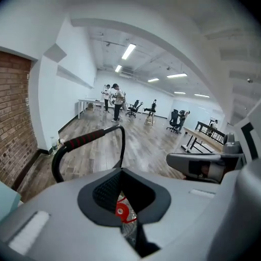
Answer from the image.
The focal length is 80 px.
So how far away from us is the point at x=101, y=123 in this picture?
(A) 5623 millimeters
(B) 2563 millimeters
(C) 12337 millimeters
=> B
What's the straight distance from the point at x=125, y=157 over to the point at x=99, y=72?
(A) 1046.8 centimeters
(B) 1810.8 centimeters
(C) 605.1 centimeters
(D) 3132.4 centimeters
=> C
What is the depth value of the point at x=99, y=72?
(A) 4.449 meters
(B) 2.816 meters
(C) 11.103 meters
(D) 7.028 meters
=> A
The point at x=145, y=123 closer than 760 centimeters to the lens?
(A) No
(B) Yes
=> B
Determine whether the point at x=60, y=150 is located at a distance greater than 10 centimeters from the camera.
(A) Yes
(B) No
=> A
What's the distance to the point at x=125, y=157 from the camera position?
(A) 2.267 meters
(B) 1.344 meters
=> B
